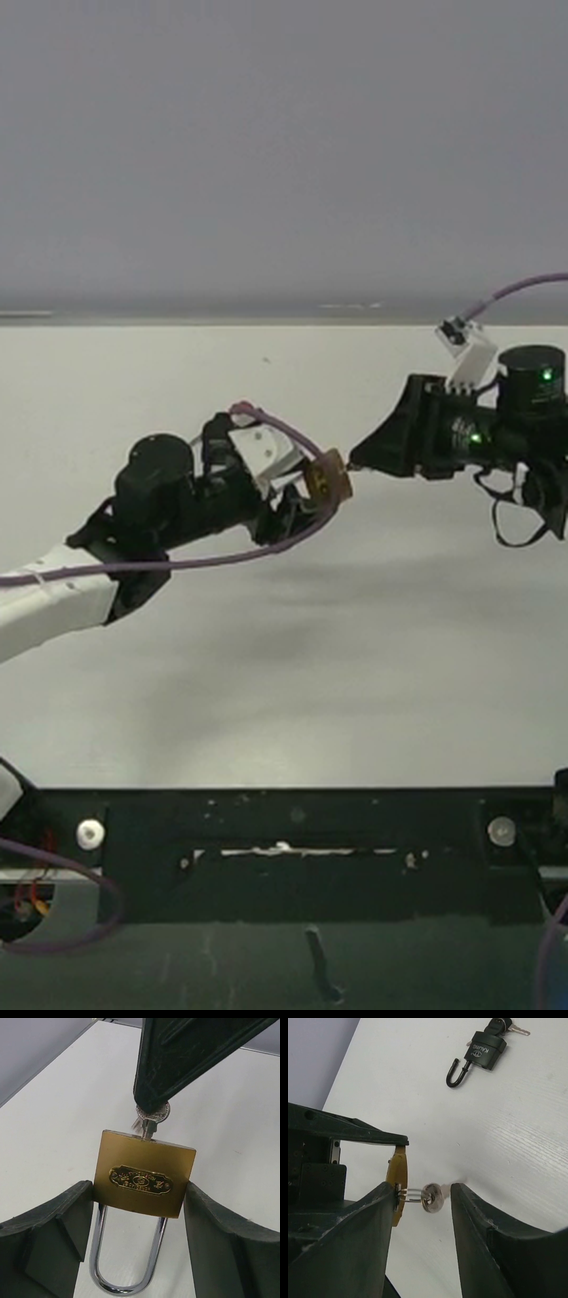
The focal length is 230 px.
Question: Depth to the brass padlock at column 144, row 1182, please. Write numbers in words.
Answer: one hundred thirty-three millimetres

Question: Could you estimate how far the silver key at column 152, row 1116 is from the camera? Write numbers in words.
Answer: one hundred thirty-three millimetres

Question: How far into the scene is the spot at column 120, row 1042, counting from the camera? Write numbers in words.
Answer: six hundred millimetres

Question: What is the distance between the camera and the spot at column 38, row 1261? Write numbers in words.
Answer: seventy-six millimetres

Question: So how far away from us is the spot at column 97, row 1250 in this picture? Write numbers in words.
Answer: one hundred seventy-one millimetres

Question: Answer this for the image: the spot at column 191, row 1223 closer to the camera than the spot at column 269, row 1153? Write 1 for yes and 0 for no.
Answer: 1

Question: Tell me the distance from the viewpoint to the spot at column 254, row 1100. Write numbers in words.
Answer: four hundred forty-six millimetres

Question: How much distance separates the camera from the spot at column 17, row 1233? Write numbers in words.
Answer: sixty-six millimetres

